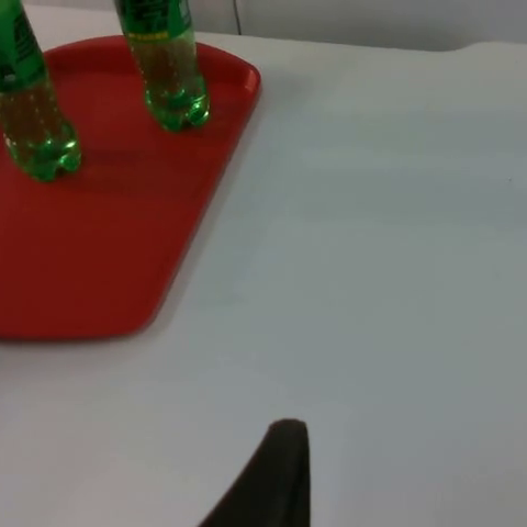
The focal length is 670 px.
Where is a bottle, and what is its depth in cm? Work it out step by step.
Location: (156, 26)
Edge pixels: (139, 67), (196, 54)
Span in pixels = √((196 - 139)² + (67 - 54)²) = 58 px
Actual span ≈ 5.2 cm
Distance from the camera = focal length · actual span / span in pixels = 670 · 5.2 / 58 = 60.1 cm
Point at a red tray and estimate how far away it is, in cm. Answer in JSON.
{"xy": [88, 246], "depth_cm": 55.3}
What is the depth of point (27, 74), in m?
0.534
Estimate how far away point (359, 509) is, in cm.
40.0
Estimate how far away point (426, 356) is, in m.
0.469
